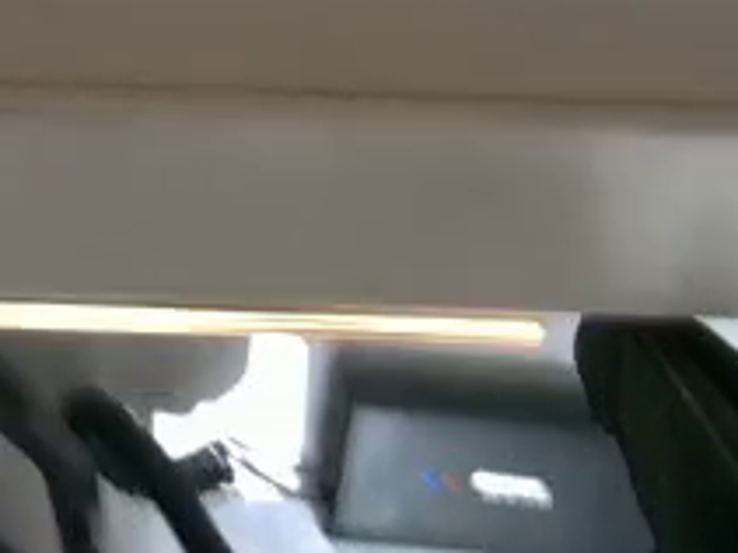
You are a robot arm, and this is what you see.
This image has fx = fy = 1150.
Farther one, the surface at x=187, y=439 or the surface at x=43, y=512?
Answer:
surface at x=187, y=439
How far does the camera sit from the surface at x=302, y=379? Answer in meters.
Answer:
0.737
Along the viewing direction, how far away is the surface at x=334, y=446? Answer in meters.
Answer:
0.740
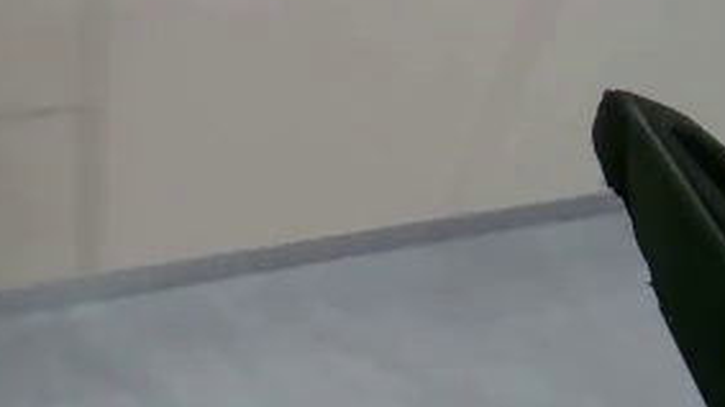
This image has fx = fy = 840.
Farther one, the surface at x=400, y=216 or the surface at x=326, y=67?
Answer:
surface at x=400, y=216
How far does the camera sit from the surface at x=242, y=142? Answer in meters.
Answer:
0.845
Along the viewing direction, how far away is the surface at x=575, y=136? Answer in meters.
Answer:
1.069
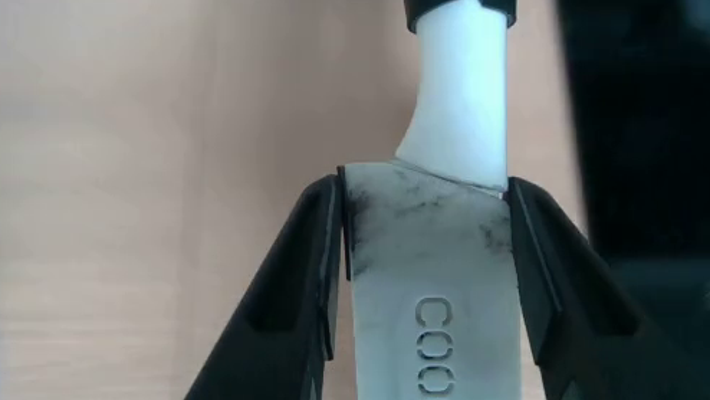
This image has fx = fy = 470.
Farther one, the surface at x=166, y=242 or the surface at x=424, y=117?
Answer:
surface at x=166, y=242
How far does the camera sit from the surface at x=183, y=241? Answer in meters.
Answer:
0.262
Along the viewing direction, how far away is the surface at x=280, y=15? Answer in meters.
Answer:
0.306
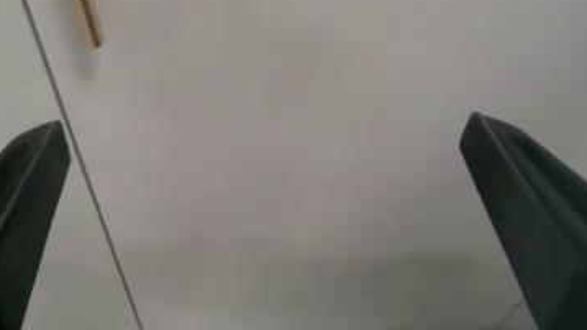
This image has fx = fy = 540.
Farther one, the surface at x=2, y=84 or the surface at x=97, y=38?
Answer:
surface at x=2, y=84
How far does the camera sit from the surface at x=145, y=138? Answer in meters.
Answer:
0.352
Along the viewing direction, how far away is the surface at x=525, y=38? Answer in meters.
Answer:
0.312
